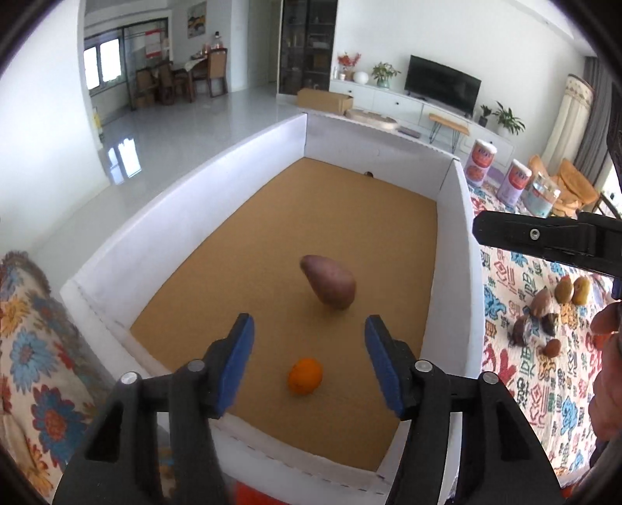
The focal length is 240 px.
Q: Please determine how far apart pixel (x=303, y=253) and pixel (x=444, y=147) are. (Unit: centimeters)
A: 265.6 cm
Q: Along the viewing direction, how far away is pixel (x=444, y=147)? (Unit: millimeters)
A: 2114 mm
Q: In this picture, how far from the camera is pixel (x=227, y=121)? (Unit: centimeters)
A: 214.1 cm
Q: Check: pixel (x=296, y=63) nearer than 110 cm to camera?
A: no
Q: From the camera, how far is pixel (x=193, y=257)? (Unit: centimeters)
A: 26.3 cm
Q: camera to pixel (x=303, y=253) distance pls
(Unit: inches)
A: 11.0 in
